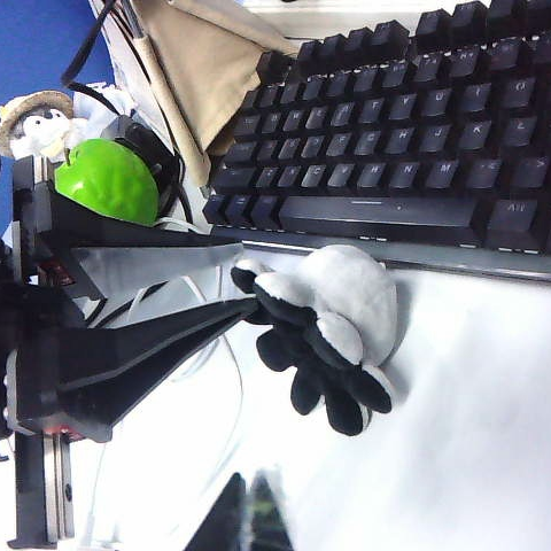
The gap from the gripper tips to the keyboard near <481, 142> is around 18.2 cm.
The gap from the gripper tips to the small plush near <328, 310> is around 12.9 cm.
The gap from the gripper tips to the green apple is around 31.2 cm.
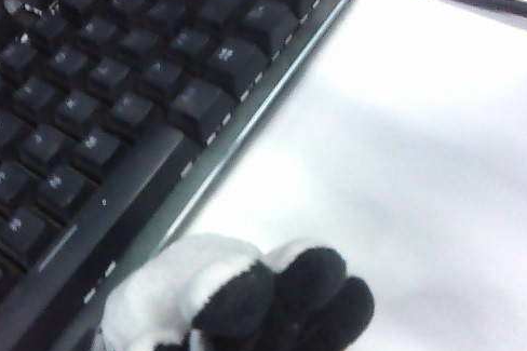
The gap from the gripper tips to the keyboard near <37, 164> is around 9.9 cm.
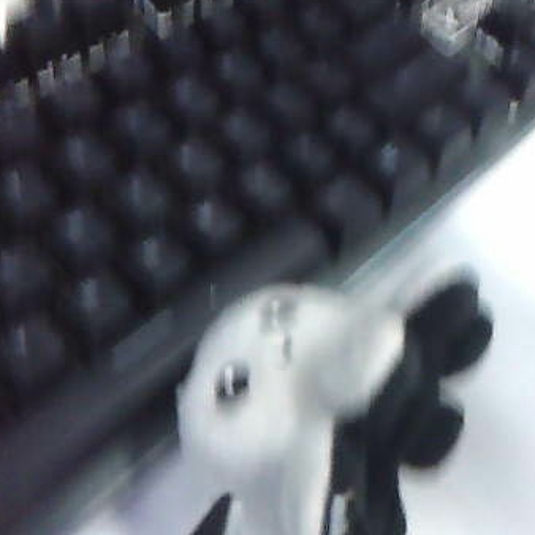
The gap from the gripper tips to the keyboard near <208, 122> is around 14.8 cm.
